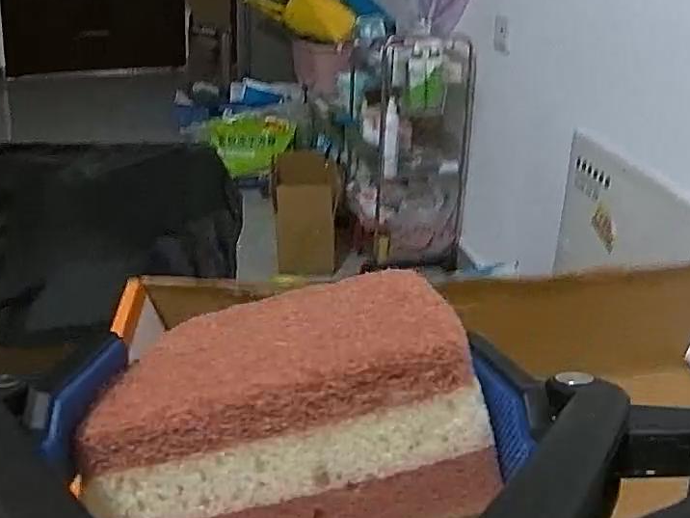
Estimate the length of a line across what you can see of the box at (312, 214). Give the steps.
True size ≈ 16.7 cm
Opposite edges: (275, 214), (335, 214)
Size in the image = 335 - 275 = 60 px
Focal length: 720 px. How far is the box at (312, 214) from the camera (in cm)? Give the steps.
Distance = focal length · true size / size in the image = 720 · 16.7 / 60 = 200.4 cm
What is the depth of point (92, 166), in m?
1.07
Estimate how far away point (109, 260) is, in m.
1.03
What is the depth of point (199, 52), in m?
4.33
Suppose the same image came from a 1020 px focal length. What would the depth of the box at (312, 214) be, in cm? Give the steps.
Distance = focal length · true size / size in the image = 1020 · 16.7 / 60 = 283.9 cm
